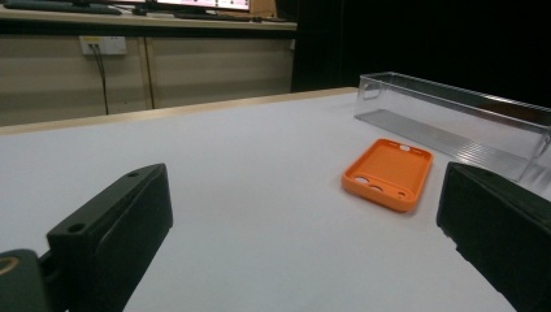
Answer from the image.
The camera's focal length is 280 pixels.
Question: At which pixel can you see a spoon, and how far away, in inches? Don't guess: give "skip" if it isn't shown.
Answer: skip

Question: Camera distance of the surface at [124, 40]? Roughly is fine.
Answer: Around 50 inches.

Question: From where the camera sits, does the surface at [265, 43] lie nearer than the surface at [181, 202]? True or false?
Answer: False.

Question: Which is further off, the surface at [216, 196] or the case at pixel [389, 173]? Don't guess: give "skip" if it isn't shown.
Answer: The case at pixel [389, 173].

